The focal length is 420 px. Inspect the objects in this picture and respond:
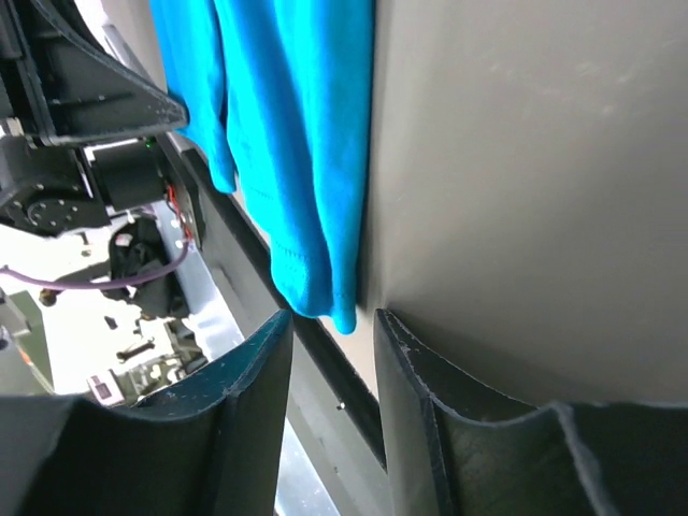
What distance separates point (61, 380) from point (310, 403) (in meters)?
3.683

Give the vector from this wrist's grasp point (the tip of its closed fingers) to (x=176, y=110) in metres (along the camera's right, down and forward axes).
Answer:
(-0.105, -0.118, 0.122)

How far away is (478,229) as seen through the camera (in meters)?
0.097

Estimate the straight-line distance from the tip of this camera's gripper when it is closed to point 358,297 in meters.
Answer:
0.018

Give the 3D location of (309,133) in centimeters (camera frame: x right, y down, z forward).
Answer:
(-1.2, -4.4, 14.5)

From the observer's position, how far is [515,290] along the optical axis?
0.094 meters

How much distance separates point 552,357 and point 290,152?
0.105m

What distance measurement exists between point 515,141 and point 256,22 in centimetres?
10.6

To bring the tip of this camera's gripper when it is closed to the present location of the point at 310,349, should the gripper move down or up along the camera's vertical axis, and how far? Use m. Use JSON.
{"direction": "down", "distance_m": 0.031}

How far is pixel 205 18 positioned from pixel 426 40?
0.461 feet

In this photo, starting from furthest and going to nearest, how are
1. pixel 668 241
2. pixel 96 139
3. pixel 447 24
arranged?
pixel 96 139 > pixel 447 24 > pixel 668 241

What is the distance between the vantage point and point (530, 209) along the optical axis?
8.3 centimetres

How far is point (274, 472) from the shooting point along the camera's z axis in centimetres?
10.6

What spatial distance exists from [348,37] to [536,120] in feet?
0.177

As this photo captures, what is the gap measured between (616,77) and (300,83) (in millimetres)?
99

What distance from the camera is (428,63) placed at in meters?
0.092

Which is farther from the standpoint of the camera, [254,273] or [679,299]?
[254,273]

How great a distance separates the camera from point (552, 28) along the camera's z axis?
0.221 feet

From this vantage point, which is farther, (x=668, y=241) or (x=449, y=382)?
(x=449, y=382)

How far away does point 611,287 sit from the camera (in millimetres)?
74

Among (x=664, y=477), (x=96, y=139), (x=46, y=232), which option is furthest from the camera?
(x=46, y=232)

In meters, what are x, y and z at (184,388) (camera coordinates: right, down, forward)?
(-0.031, 0.024, 0.080)

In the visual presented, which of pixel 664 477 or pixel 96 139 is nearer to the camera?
pixel 664 477

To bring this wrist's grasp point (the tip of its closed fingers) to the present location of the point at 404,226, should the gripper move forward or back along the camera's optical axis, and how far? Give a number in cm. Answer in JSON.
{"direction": "back", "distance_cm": 2.7}

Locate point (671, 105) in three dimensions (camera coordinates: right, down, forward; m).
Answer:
(0.045, -0.021, 0.057)

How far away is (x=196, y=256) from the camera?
0.494 meters

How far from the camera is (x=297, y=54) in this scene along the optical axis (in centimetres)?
12.9
